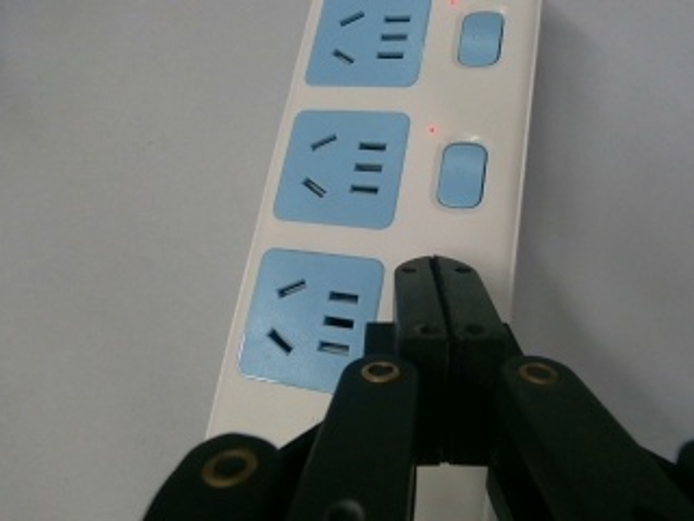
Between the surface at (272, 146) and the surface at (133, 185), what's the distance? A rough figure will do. 2 in
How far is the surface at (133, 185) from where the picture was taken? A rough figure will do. 7 in
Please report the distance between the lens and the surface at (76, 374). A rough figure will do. 7 in
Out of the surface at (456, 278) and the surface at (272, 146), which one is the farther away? the surface at (272, 146)
